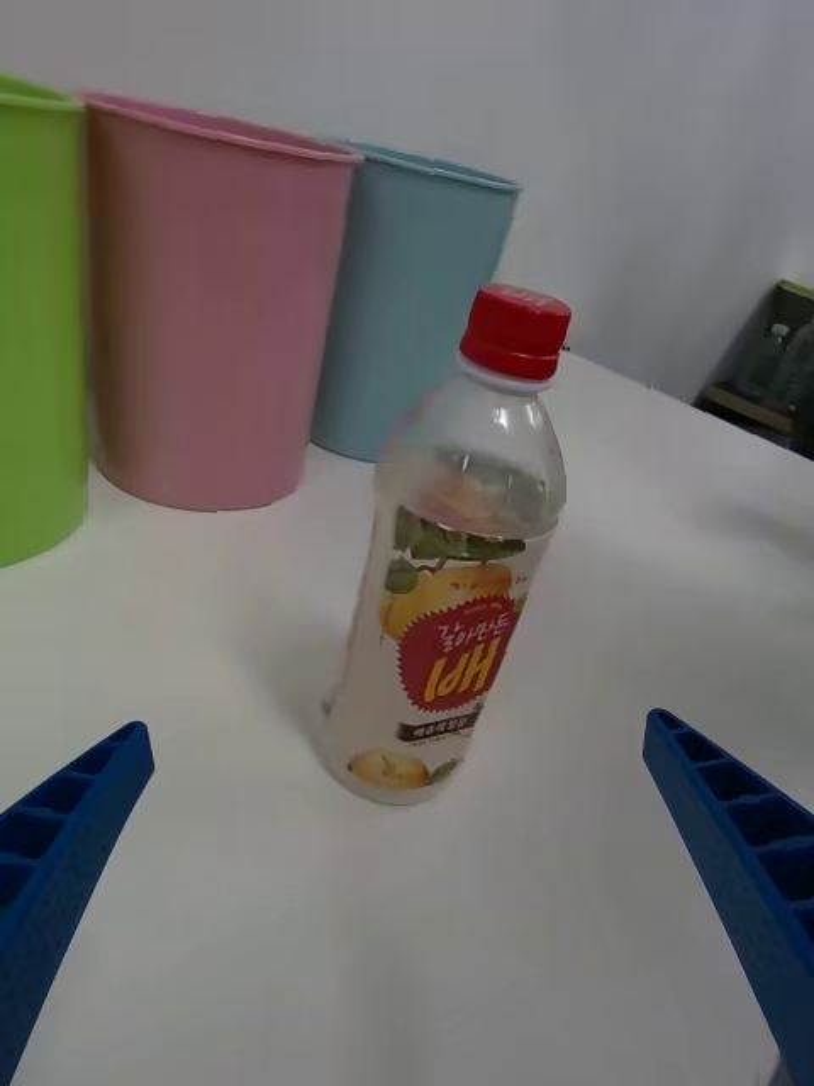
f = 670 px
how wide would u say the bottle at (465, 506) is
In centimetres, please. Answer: 5.9 centimetres
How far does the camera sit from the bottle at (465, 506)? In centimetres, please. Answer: 21.3 centimetres
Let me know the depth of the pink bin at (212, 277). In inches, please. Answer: 14.4 inches
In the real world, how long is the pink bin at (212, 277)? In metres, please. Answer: 0.265 metres
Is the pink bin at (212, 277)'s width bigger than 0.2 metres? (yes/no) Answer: no
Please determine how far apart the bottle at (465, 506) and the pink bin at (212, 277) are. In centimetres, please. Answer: 23.9 centimetres
